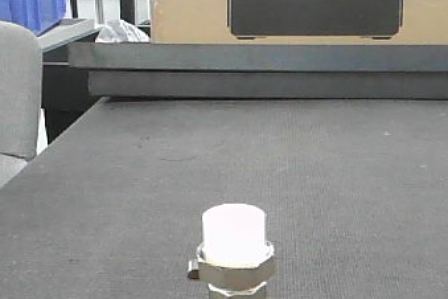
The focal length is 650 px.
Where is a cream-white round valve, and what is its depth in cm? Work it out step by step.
Position in the image: (233, 225)
Edges: (202, 236), (264, 236)
Size in the image = 264 - 202 = 62 px
True size ≈ 3.1 cm
Depth = focal length * true size / size in the image = 650 * 3.1 / 62 = 32.5 cm
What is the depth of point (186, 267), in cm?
46.6
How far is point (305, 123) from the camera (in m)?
0.808
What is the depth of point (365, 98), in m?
0.941
